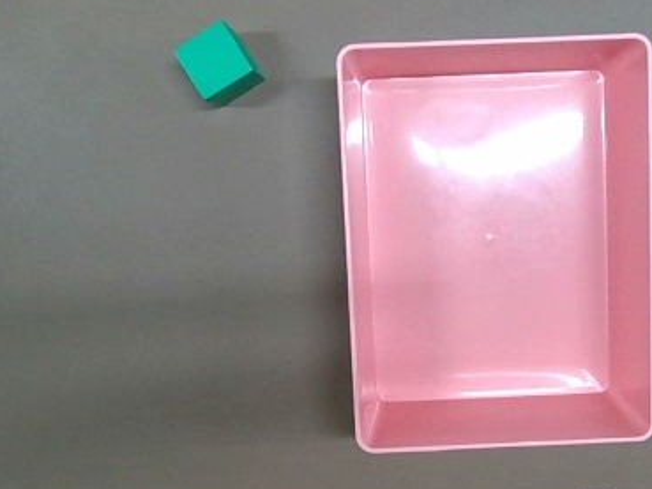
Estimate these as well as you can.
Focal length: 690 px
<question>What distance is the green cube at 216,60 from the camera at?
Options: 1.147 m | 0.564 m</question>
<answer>0.564 m</answer>
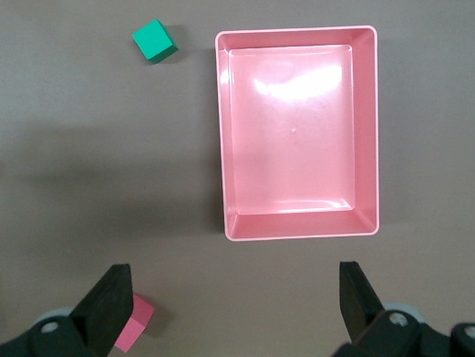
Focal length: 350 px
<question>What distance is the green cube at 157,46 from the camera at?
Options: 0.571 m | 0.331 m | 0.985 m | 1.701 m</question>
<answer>0.571 m</answer>
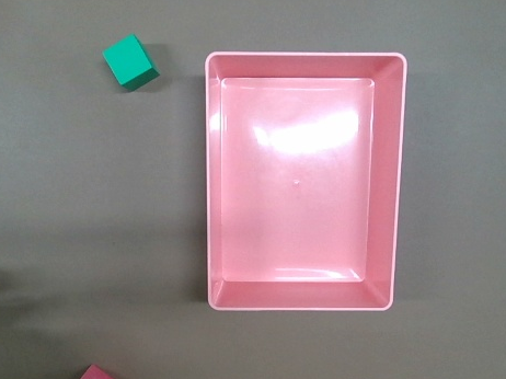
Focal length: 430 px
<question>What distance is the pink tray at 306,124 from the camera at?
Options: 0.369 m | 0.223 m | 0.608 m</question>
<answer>0.608 m</answer>
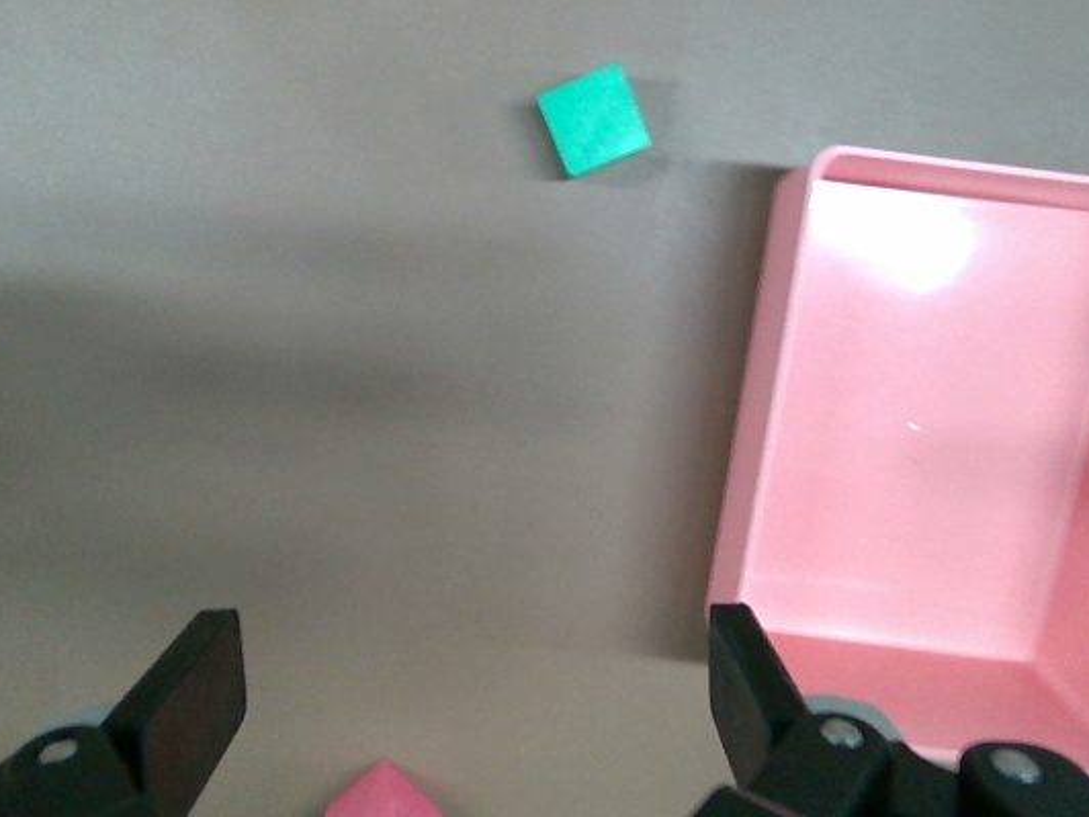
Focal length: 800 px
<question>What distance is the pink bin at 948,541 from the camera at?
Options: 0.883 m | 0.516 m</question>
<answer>0.516 m</answer>
